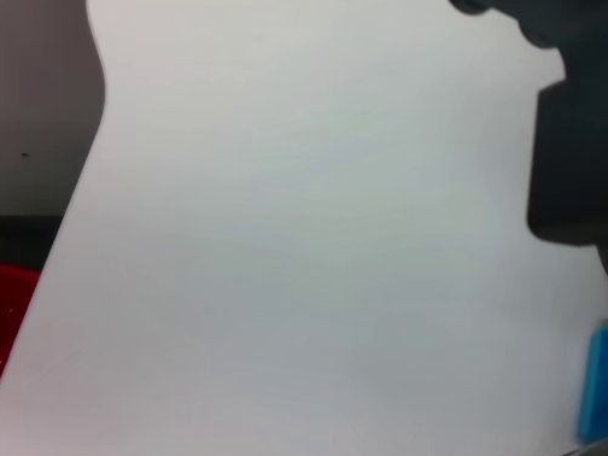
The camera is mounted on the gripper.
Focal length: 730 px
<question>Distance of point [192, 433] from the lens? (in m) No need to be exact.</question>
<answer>~0.21 metres</answer>
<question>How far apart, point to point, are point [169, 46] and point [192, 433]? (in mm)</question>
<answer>~139 millimetres</answer>
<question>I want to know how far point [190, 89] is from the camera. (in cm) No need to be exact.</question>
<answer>~26 centimetres</answer>
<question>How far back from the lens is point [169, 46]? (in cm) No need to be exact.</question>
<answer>~27 centimetres</answer>
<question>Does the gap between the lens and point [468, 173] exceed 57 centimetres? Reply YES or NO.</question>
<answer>NO</answer>
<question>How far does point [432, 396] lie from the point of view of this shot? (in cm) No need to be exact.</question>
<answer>~22 centimetres</answer>
